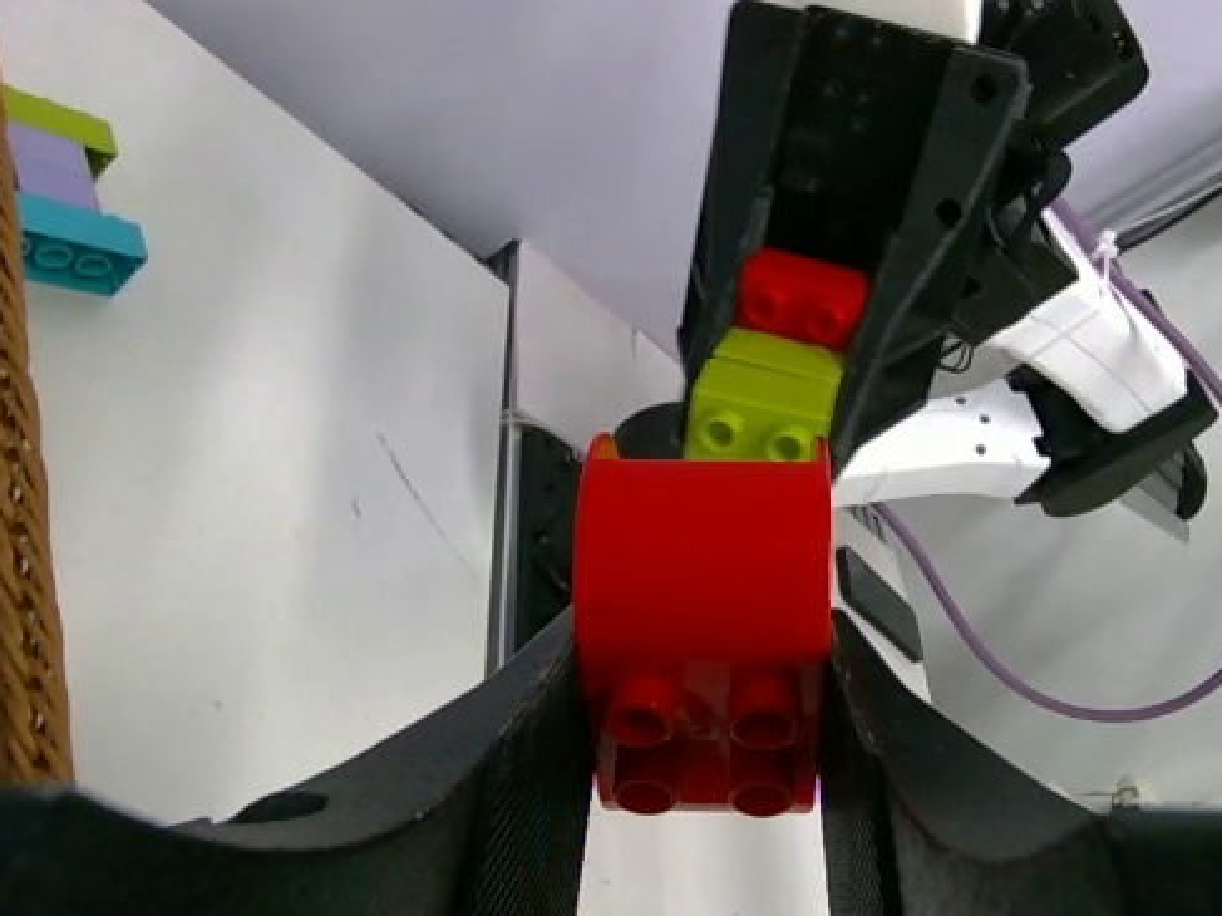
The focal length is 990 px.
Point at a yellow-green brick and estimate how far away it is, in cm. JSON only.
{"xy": [764, 392], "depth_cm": 24.4}
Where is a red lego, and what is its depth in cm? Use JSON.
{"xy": [703, 560], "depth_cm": 11.4}
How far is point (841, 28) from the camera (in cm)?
26.9
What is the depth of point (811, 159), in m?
0.274
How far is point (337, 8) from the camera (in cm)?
61.4
